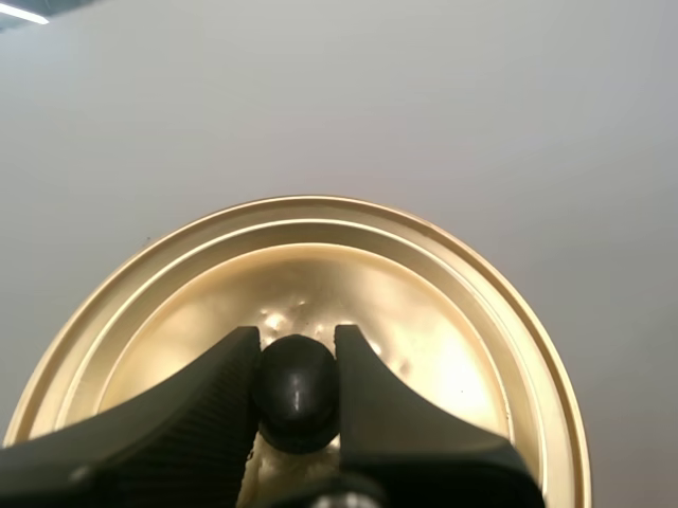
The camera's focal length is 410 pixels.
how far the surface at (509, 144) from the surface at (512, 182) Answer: The surface at (512, 182) lies at a distance from the surface at (509, 144) of about 3.4 centimetres.
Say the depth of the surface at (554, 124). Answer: The distance from the camera to the surface at (554, 124) is 35.9 centimetres.
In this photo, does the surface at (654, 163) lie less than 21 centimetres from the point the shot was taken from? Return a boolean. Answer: False
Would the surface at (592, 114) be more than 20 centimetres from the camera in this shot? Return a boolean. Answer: True
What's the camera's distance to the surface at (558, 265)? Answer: Measured from the camera, the surface at (558, 265) is 38.9 centimetres away.
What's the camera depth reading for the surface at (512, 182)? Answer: From where the picture was taken, the surface at (512, 182) is about 36.9 centimetres away.
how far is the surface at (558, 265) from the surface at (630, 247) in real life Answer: Going straight from the surface at (630, 247) to the surface at (558, 265) covers 7.5 centimetres.
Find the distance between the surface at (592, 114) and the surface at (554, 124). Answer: The actual distance between the surface at (592, 114) and the surface at (554, 124) is close to 3.6 centimetres.
